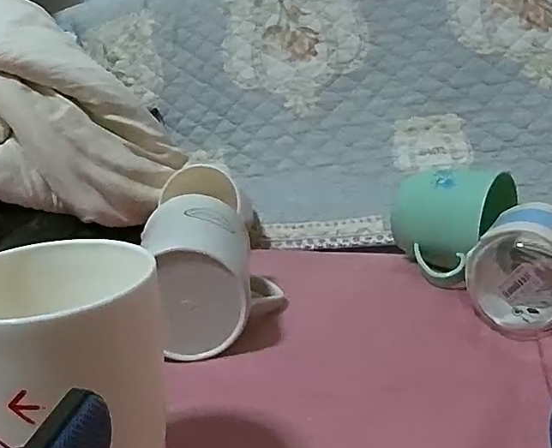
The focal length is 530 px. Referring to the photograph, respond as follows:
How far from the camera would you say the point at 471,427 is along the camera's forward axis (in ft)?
0.780

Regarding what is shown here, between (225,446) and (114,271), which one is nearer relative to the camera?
(114,271)

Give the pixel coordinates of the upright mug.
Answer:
(59, 391)

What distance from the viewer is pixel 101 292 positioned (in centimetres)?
19.2

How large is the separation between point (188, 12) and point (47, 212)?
36.6 centimetres

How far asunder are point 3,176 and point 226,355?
0.301 m

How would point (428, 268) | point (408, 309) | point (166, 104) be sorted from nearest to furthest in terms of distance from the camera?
point (408, 309), point (428, 268), point (166, 104)

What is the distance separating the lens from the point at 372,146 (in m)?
0.601

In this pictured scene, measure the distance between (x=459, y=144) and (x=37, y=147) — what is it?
0.451 m

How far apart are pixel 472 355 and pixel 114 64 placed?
0.659 m

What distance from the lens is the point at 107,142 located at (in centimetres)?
51.9

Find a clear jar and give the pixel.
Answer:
(522, 275)

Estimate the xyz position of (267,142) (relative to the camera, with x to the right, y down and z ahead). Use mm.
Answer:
(-12, -102, 656)

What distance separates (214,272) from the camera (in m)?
0.298

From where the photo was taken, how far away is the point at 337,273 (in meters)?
0.442

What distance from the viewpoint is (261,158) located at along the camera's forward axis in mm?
656

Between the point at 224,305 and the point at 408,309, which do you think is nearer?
the point at 224,305

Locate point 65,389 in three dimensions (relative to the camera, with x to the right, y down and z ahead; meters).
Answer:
(-0.061, 0.046, 0.137)

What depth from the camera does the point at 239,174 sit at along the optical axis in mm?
658
